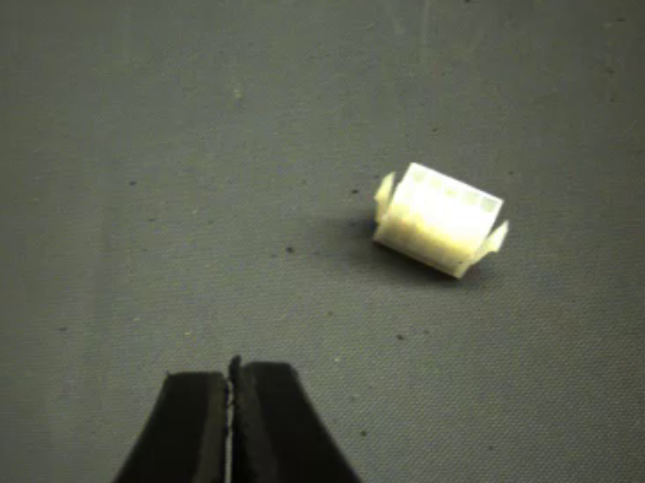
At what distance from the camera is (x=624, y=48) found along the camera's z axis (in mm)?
253

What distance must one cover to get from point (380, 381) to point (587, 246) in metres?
0.053

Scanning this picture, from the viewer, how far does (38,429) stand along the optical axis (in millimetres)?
206

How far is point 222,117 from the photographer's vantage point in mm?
239

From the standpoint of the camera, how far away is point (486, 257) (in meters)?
0.228

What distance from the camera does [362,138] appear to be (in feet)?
0.782

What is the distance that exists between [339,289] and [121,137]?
0.194 ft

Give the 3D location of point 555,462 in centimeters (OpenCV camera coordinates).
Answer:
(4.4, 4.3, 21.1)

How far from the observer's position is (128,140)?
235 millimetres

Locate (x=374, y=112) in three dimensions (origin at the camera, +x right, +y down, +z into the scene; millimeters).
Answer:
(11, -29, 241)

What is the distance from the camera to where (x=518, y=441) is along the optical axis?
0.212m

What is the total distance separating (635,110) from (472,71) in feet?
0.118

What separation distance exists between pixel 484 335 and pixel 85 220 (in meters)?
0.086

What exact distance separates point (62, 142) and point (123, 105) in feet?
0.053

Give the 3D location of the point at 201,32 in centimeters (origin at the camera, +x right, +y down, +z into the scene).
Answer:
(-2.8, -4.8, 24.8)

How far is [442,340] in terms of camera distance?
0.720 feet

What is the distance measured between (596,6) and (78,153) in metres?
0.123

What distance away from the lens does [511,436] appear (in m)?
0.212
